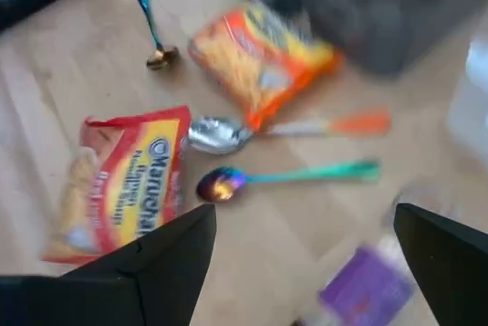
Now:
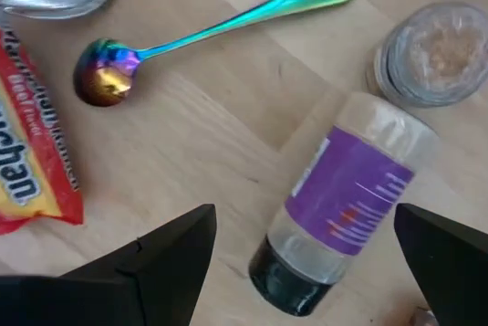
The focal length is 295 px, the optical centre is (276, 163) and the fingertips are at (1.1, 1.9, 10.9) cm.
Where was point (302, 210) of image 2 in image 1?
[328, 299]
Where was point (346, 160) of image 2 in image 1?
[364, 268]
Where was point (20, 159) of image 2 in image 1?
[153, 217]
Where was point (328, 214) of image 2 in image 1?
[348, 303]
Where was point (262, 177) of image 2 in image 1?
[302, 276]
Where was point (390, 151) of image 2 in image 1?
[394, 266]
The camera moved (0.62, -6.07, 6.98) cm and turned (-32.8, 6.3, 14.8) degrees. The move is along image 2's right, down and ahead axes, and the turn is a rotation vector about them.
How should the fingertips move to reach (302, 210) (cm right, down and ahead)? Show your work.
Same point in image 1: (328, 299)
Lens distortion: small
Without the rotation = (328, 299) rotated by (32.8, -6.3, -14.8) degrees = (301, 110)
Disparity in y = 110 − 210 = -100 px
Pixels from centre = 110 − 163 = -53 px
Depth = (focal length × move down − pixels from centre × move ahead) ÷ disparity = (295 × (-6.07) − (-53) × 6.98) ÷ (-100) = (-1790.65 − (-369.94)) ÷ (-100) = -1420.71 ÷ (-100) = 14.2 cm
Right of the camera = (x − centre x) × depth ÷ focal length = (302 − 276) × 14.2 ÷ 295 = 1.3 cm
Down from the camera = (y − centre y) × depth ÷ focal length = (210 − 163) × 14.2 ÷ 295 = 2.3 cm
From the fingertips = (right, down, depth) − fingertips = (1.3, 2.3, 14.2) − (1.1, 1.9, 10.9) = (0.2, 0.4, 3.3) cm
Between the fingers? no
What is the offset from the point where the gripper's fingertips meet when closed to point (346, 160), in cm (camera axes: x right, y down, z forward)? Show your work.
Same point in image 1: (364, 268)
Lens distortion: small
Without the rotation = (364, 268) rotated by (32.8, -6.3, -14.8) degrees = (329, 74)
Disparity in y = 74 − 160 = -86 px
Pixels from centre = 74 − 163 = -89 px
Depth = (focal length × move down − pixels from centre × move ahead) ÷ disparity = (295 × (-6.07) − (-89) × 6.98) ÷ (-86) = (-1790.65 − (-621.22)) ÷ (-86) = -1169.43 ÷ (-86) = 13.6 cm
Right of the camera = (x − centre x) × depth ÷ focal length = (346 − 276) × 13.6 ÷ 295 = 3.2 cm
Down from the camera = (y − centre y) × depth ÷ focal length = (160 − 163) × 13.6 ÷ 295 = -0.1 cm
From the fingertips = (right, down, depth) − fingertips = (3.2, -0.1, 13.6) − (1.1, 1.9, 10.9) = (2.1, -2.0, 2.7) cm
Between the fingers? no
